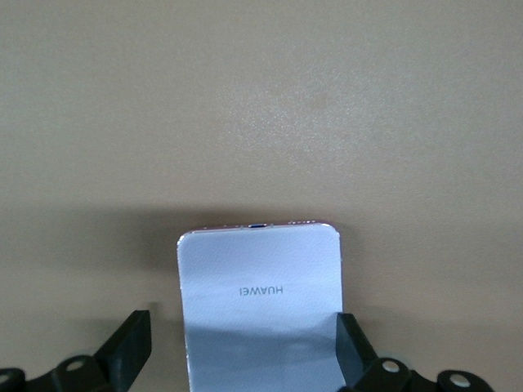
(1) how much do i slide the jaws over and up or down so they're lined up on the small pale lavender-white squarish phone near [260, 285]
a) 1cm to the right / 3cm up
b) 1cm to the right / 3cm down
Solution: a
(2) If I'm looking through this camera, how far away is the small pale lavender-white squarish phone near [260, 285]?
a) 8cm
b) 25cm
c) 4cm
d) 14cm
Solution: d
